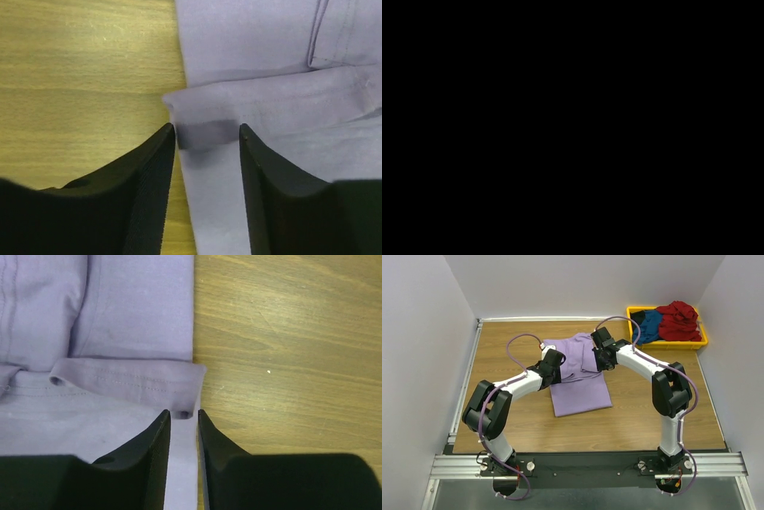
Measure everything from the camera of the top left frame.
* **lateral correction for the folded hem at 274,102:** right
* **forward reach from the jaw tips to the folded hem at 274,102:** 0.8 inches
